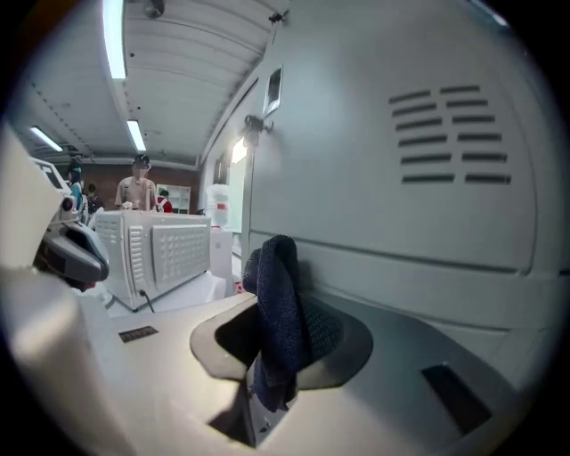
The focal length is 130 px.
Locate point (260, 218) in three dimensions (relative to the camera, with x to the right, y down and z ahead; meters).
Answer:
(-0.035, -0.010, 0.186)

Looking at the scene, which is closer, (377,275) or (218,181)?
(377,275)

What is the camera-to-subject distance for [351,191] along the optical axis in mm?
94

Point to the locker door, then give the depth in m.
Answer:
(402, 223), 0.069 m

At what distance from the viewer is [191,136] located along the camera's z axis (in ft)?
8.038

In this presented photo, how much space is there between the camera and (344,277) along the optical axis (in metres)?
0.098

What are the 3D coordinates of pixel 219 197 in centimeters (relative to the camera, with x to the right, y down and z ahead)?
(-69.6, -30.0, 132.0)

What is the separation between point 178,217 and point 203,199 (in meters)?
3.321

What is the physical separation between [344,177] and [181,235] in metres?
0.537

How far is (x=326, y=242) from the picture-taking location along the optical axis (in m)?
0.111

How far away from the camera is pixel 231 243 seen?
1.455 meters

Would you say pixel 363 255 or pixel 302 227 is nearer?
pixel 363 255

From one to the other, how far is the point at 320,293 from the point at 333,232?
0.188 feet

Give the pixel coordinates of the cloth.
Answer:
[280, 316]

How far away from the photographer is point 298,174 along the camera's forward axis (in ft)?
0.438

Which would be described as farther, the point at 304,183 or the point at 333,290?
the point at 304,183

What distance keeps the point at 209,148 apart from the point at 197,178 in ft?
4.280

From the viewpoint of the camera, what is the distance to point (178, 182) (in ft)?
10.816

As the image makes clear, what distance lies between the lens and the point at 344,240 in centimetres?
9.9
